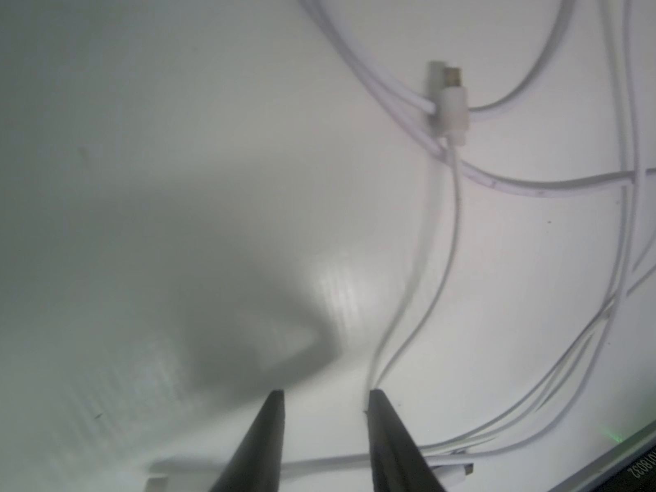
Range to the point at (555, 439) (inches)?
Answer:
6.6 in
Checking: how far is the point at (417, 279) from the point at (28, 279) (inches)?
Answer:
5.1 in
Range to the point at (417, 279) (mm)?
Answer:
116 mm
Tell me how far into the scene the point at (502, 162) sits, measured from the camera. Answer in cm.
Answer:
11.7 cm
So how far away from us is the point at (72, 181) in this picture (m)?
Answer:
0.077 m
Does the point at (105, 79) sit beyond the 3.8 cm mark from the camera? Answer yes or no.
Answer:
yes
